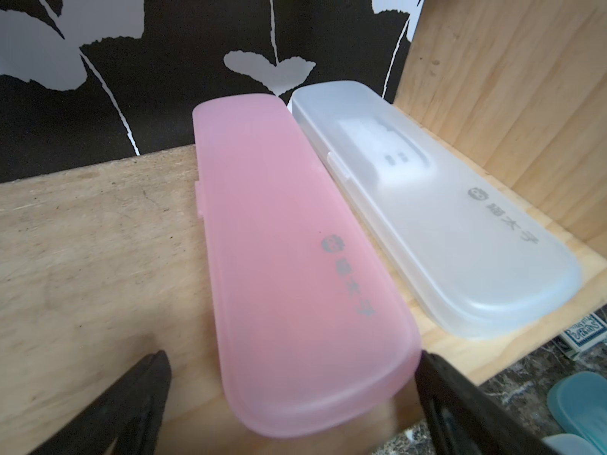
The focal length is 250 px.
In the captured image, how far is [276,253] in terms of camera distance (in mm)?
112

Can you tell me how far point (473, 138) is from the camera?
0.629ft

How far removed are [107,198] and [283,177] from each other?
0.11m

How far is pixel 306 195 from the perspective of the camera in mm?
135

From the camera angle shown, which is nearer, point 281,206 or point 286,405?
point 286,405

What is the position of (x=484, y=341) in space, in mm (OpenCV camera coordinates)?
(78, 46, 115)

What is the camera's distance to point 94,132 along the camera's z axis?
286 millimetres

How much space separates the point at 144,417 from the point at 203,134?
0.482ft

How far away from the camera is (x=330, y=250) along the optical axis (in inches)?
4.52

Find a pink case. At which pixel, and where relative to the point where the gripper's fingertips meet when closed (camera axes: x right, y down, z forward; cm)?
(281, 252), offset (-0.6, -3.8, 1.7)

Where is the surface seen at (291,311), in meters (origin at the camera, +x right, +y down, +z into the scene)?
(-0.005, 0.030, 0.098)

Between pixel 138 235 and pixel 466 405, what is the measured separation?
6.14 inches

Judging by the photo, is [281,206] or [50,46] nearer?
[281,206]

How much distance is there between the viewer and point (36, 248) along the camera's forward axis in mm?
129

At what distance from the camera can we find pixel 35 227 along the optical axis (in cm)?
13.7

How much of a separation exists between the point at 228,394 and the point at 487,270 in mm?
114

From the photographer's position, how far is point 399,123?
0.19 meters

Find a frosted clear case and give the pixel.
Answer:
(447, 220)

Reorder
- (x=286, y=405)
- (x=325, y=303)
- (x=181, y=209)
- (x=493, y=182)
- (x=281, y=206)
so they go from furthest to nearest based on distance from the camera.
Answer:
(x=493, y=182), (x=181, y=209), (x=281, y=206), (x=325, y=303), (x=286, y=405)
